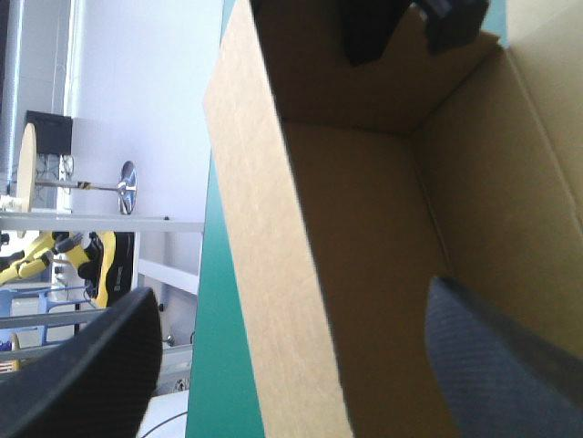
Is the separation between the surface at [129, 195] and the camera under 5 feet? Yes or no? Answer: no
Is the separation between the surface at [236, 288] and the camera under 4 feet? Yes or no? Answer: yes
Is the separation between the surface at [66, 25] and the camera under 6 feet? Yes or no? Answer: no
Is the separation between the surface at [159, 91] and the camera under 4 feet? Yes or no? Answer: no
